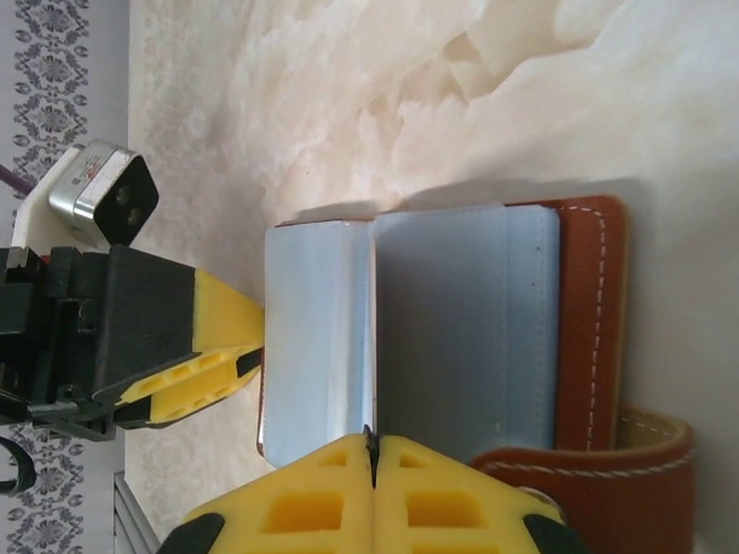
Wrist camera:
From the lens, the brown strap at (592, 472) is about 7 centimetres away.
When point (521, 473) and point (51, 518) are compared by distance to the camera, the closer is point (521, 473).
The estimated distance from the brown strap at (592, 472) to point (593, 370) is 3 centimetres.
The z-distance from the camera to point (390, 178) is 15 centimetres.
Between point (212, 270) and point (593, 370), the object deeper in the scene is point (212, 270).
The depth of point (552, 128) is 11 centimetres.
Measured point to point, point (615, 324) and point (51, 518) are 66 centimetres apart.
